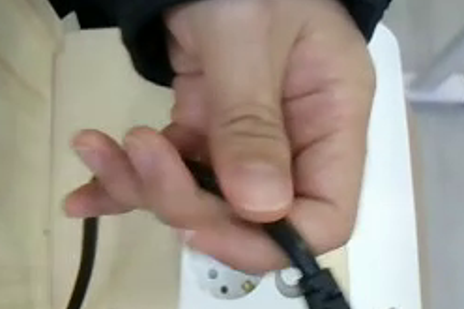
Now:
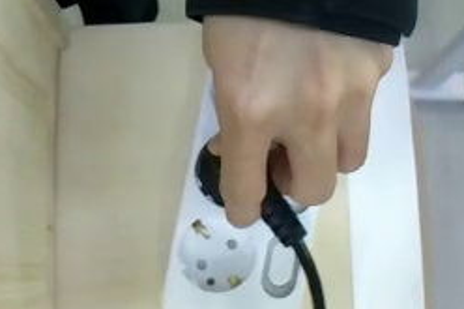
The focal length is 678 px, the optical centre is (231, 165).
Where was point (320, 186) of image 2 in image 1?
moved
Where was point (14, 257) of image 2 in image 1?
[9, 261]
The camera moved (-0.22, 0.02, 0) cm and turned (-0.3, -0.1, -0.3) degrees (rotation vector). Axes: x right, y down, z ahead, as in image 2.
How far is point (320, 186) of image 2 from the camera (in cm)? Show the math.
Same point in image 1: it moved, so can't triangulate
Estimated depth: about 28.3 cm
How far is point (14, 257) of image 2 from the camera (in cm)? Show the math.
Same point in image 1: (9, 261)
Lens distortion: too large to triangulate
Estimated depth: about 29.0 cm
